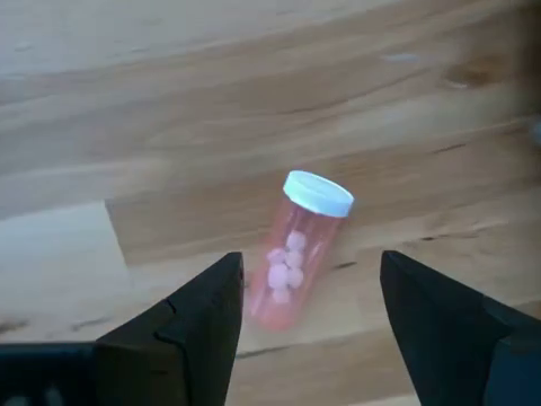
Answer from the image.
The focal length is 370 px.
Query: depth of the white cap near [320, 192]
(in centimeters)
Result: around 15.4 centimeters
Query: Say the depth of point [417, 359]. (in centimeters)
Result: around 8.3 centimeters
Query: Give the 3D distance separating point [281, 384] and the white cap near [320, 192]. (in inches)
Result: around 4.2 inches
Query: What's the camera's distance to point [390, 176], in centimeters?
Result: around 15.8 centimeters
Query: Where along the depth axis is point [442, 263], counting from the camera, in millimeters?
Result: around 171 millimeters
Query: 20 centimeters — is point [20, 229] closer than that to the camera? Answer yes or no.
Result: yes
